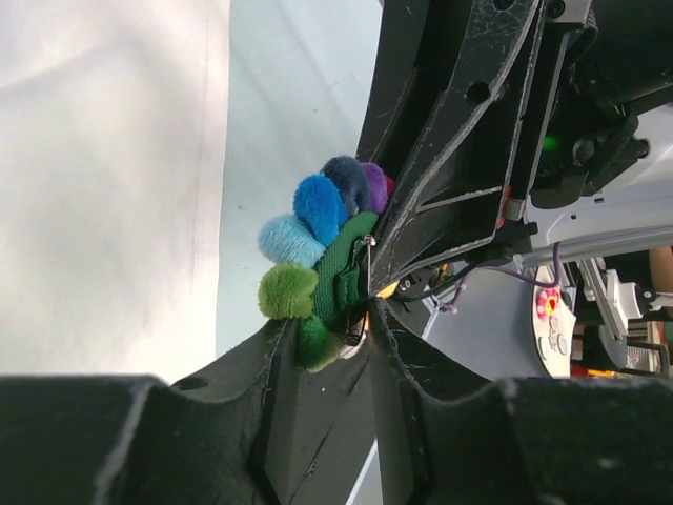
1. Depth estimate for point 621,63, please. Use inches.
That's 7.9in.
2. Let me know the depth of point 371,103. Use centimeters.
16.6cm or so.
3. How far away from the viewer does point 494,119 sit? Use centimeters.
About 16.6cm.
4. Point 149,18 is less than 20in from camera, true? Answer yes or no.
yes
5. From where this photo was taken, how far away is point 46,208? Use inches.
Roughly 9.8in from the viewpoint.
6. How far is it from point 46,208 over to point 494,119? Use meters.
Straight line: 0.258m.
